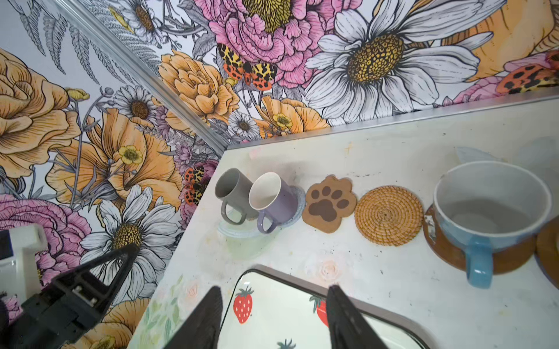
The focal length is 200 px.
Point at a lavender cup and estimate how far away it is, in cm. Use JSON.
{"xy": [274, 201], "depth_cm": 39.9}
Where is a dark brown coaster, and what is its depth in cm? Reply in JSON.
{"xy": [453, 255], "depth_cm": 27.0}
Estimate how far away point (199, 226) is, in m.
0.660
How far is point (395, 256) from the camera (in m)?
0.316
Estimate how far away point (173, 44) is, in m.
0.522
